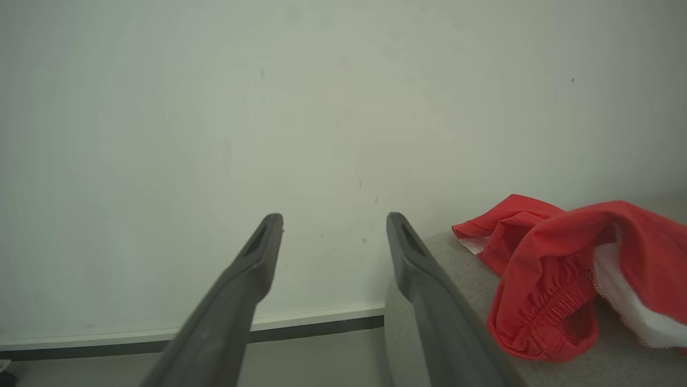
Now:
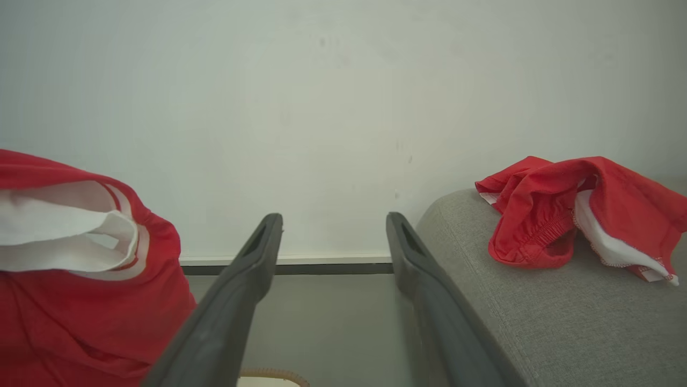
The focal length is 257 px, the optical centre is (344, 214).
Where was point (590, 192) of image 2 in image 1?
[615, 250]
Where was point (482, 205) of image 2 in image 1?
[465, 255]
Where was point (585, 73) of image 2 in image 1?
[550, 99]
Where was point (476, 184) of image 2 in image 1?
[454, 228]
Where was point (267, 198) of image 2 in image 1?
[208, 253]
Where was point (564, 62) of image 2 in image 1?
[528, 88]
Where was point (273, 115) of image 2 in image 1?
[209, 157]
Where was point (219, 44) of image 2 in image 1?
[137, 77]
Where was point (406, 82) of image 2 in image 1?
[363, 115]
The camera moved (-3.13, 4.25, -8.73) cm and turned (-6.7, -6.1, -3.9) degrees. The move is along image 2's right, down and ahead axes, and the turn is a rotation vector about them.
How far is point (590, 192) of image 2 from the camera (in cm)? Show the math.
In image 1: (615, 250)
Lens distortion: too large to triangulate
Estimated depth ≈ 25.0 cm
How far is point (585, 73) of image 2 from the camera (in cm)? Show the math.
In image 1: (550, 99)
Lens distortion: too large to triangulate
Estimated depth ≈ 47.6 cm
